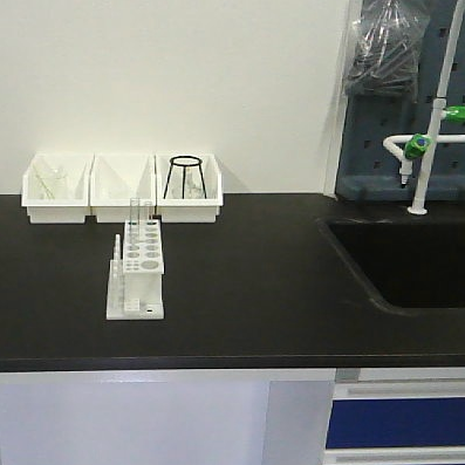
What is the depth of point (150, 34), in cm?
140.7
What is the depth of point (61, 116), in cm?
147.6
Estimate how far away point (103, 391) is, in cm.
138.2
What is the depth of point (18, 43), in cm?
141.7
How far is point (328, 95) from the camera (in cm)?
147.0
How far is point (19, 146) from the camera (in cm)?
150.9
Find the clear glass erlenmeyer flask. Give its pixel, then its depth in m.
(184, 182), 1.460 m
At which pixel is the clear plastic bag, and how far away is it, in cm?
(389, 26), 135.9 cm
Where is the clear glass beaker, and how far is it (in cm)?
(54, 178), 149.7 cm
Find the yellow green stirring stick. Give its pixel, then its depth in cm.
(43, 184), 143.5 cm
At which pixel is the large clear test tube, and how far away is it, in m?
(134, 210), 1.350 m
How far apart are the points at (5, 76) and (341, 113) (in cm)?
86.0
